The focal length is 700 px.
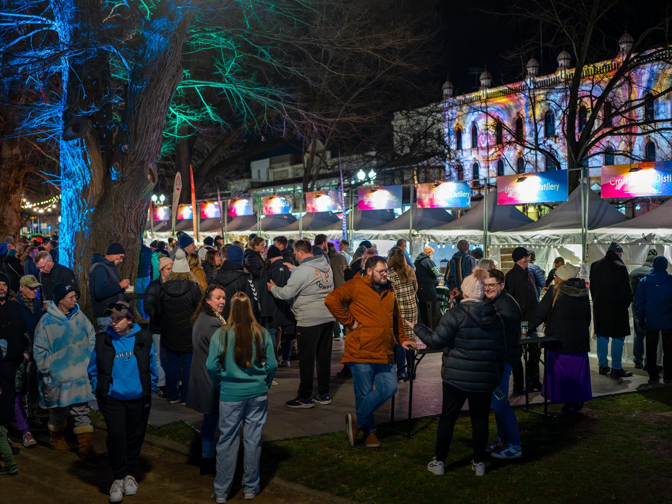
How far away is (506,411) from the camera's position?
6.06 metres

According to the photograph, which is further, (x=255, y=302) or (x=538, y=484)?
(x=255, y=302)

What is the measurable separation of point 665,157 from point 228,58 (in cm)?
3473

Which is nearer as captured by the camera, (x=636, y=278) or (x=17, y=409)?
(x=17, y=409)

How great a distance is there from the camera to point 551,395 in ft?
25.4

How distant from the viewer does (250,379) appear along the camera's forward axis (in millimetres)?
5321

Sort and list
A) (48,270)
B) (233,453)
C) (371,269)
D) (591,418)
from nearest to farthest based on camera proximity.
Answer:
(233,453) < (371,269) < (591,418) < (48,270)

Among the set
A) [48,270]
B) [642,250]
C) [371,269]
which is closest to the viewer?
[371,269]

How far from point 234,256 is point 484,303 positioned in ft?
12.8

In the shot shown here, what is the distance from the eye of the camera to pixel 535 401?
335 inches

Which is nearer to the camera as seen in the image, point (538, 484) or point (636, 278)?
point (538, 484)

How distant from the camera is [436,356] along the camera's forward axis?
11.7 metres

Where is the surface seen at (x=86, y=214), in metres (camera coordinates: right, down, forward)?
(-3.89, -0.58, 11.13)

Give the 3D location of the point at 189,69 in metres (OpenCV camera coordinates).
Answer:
(-4.04, -5.05, 19.61)

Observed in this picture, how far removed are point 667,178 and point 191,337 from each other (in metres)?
9.63

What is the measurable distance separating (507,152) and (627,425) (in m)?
56.4

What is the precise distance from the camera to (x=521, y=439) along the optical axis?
6935 millimetres

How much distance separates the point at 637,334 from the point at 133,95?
8.52 meters

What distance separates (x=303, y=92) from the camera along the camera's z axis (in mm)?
26028

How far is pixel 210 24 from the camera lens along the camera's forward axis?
14726 mm

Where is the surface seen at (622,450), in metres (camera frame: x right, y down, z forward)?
(2.69, 1.86, 6.49)

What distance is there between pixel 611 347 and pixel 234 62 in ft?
38.3

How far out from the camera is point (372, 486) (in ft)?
18.6
